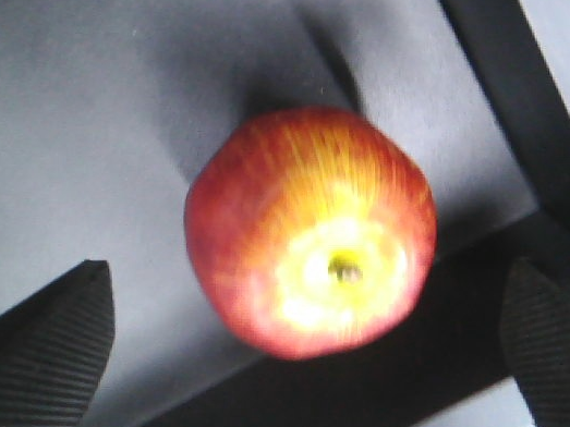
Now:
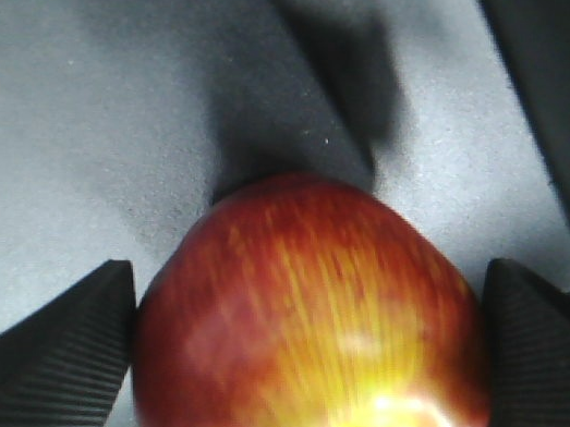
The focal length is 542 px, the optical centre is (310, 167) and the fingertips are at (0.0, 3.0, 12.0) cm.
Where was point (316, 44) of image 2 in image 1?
[321, 30]
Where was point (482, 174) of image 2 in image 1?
[442, 115]
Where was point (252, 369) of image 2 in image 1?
[268, 197]
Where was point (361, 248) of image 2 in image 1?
[338, 127]
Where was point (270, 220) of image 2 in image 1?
[278, 118]
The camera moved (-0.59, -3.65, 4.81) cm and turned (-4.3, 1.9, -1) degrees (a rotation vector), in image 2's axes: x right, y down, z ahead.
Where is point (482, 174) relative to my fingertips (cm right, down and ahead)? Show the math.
Match in image 1: (442, 115)
Lens distortion: small
With the camera's turn undone = (442, 115) rotated by (4.3, -1.9, 1) degrees = (426, 76)
Shift in y = 76 - 174 = -98 px
Pixels from centre = 76 - 167 = -91 px
Depth = (focal length × move down - pixels from centre × move ahead) / shift = (542 × (-3.65) - (-91) × 4.81) / (-98) = (-1978.3 - (-437.71)) / (-98) = -1540.59 / (-98) = 15.7 cm
Right of the camera = (x - centre x) × depth / focal length = (482 - 310) × 15.7 / 542 = 5.0 cm
Down from the camera = (y - centre y) × depth / focal length = (174 - 167) × 15.7 / 542 = 0.2 cm
Offset = (right, down, depth) - fingertips = (5.0, 0.2, 15.7) - (0.0, 3.0, 12.0) = (5.0, -2.8, 3.7) cm
Between the fingers? no
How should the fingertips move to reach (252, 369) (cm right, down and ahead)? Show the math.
Match in image 1: (268, 197)
Lens distortion: small
With the camera's turn undone = (268, 197) rotated by (4.3, -1.9, 1) degrees = (250, 155)
Shift in y = 155 - 369 = -214 px
Pixels from centre = 155 - 167 = -12 px
Depth = (focal length × move down - pixels from centre × move ahead) / shift = (542 × (-3.65) - (-12) × 4.81) / (-214) = (-1978.3 - (-57.72)) / (-214) = -1920.58 / (-214) = 9.0 cm
Right of the camera = (x - centre x) × depth / focal length = (252 - 310) × 9.0 / 542 = -1.0 cm
Down from the camera = (y - centre y) × depth / focal length = (369 - 167) × 9.0 / 542 = 3.4 cm
Offset = (right, down, depth) - fingertips = (-1.0, 3.4, 9.0) - (0.0, 3.0, 12.0) = (-1.0, 0.4, -3.0) cm
Between the fingers? maybe
